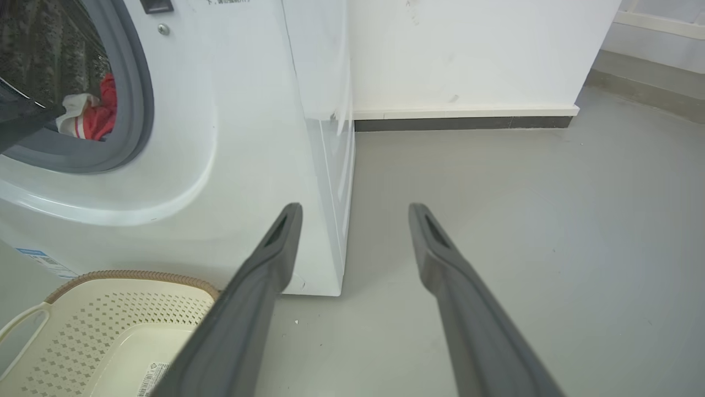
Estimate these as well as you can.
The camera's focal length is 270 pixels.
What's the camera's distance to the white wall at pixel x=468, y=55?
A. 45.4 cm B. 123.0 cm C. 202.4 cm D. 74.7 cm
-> D. 74.7 cm
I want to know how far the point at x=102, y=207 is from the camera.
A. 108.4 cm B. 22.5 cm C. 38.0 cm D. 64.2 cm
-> C. 38.0 cm
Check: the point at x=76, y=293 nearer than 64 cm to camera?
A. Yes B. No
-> A. Yes
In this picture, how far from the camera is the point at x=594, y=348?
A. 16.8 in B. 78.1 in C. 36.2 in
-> A. 16.8 in
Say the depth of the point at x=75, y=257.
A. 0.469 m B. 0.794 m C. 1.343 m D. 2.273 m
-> A. 0.469 m
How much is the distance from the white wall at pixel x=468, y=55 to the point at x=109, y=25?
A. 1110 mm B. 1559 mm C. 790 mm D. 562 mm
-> C. 790 mm
